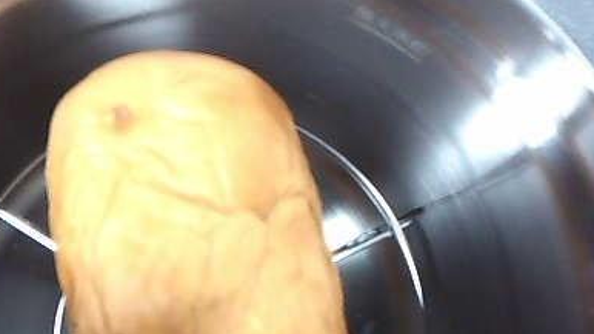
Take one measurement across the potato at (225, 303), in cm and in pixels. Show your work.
Actual size ≈ 4.2 cm
Opposite edges: (69, 331), (340, 284)
Size in pixels = √((340 − 69)² + (331 − 284)²) = 275 px
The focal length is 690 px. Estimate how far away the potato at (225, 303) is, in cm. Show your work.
Distance = focal length × actual size / size in pixels = 690 × 4.2 / 275 = 10.5 cm
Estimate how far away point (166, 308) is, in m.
0.099
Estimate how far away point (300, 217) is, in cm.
10.8
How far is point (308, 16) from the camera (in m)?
0.129
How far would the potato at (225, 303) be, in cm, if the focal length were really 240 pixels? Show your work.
Distance = focal length × actual size / size in pixels = 240 × 4.2 / 275 = 3.7 cm
